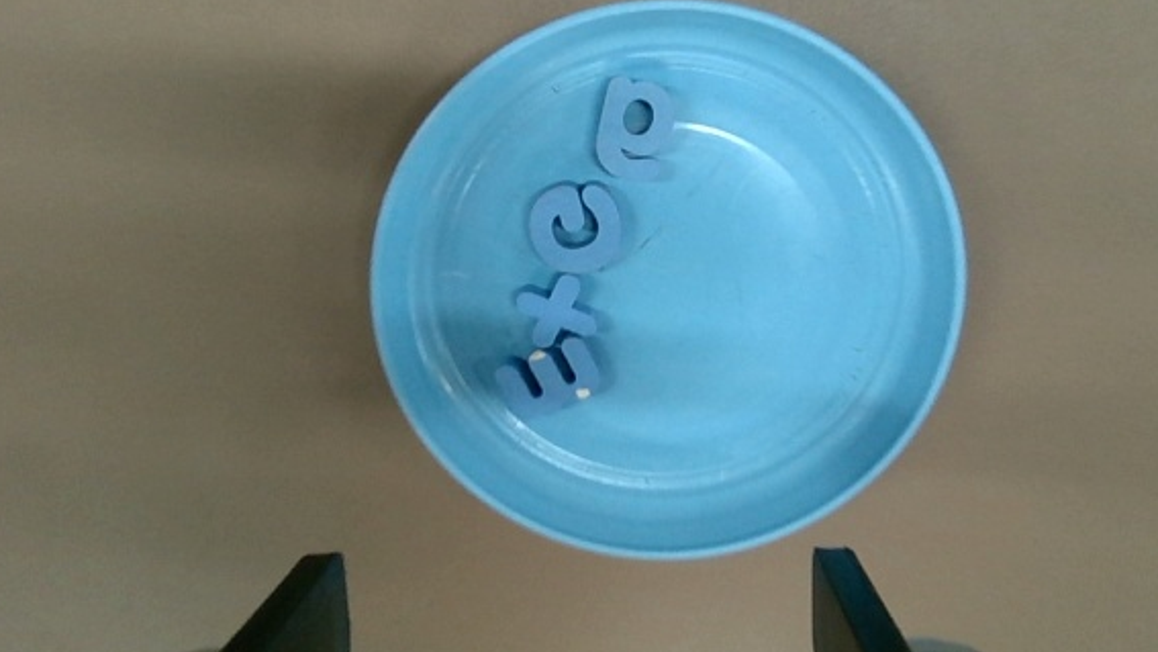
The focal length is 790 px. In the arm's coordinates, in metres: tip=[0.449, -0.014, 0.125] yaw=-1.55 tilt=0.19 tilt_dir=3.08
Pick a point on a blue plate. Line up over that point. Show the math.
Blue plate: at (873, 172)
Where the gripper would land: (603, 334)
Gap right in the picture ~ 0.091 m
Gap up in the picture ~ 0.059 m
Picture right, in the arm's axes = (cos(yaw), sin(yaw)) = (cos(-1.55), sin(-1.55)) = (0.021, -1.000)
Picture up, in the arm's axes = (-sin(yaw), cos(yaw)) = (1.000, 0.021)
Move = gap right * picture right + gap up * picture up = 0.091 * (0.021, -1.000) + 0.059 * (1.000, 0.021) = (0.061, -0.090) m
Goal = tip + move = (0.449, -0.014) + (0.061, -0.090) = (0.510, -0.104) m
Length of the move = sqrt(0.061**2 + (-0.090)**2) = 0.109 m
Lined up before moving (within 0.02 m)? 0.109 >= 0.02, so no
